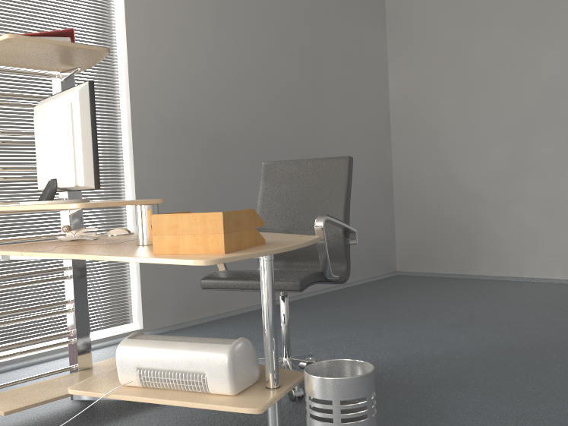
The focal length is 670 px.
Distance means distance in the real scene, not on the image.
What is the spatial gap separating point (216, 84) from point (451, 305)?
7.63 feet

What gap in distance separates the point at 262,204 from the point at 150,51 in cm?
164

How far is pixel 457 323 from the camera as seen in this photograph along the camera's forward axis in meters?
4.22

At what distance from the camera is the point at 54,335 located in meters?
2.96

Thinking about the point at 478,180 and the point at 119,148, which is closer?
the point at 119,148

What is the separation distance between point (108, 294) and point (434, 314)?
7.05 ft

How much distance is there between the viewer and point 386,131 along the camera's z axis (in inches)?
259

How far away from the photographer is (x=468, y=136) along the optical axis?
240 inches

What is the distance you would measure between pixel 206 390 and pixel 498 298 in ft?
11.4

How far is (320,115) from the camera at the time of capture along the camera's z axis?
18.9 feet

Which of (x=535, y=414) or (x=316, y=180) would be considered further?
(x=316, y=180)

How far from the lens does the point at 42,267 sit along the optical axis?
3.89 meters

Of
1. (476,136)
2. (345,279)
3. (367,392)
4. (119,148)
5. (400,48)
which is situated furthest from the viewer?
(400,48)

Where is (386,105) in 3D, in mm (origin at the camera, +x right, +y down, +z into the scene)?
(1008, -1049, 6579)

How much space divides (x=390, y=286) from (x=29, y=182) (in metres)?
3.24

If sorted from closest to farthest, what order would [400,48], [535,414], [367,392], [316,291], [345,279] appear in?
[367,392] < [535,414] < [345,279] < [316,291] < [400,48]

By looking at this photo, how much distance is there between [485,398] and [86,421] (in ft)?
5.38

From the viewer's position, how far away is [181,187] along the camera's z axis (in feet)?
15.1

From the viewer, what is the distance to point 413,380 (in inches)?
121

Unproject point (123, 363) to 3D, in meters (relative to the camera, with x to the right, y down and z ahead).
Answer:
(-0.52, 0.49, 2.19)

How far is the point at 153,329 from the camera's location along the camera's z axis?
439 centimetres

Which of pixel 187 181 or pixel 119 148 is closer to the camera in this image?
pixel 119 148

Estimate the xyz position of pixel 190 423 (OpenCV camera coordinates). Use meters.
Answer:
(-0.37, 0.83, 2.66)
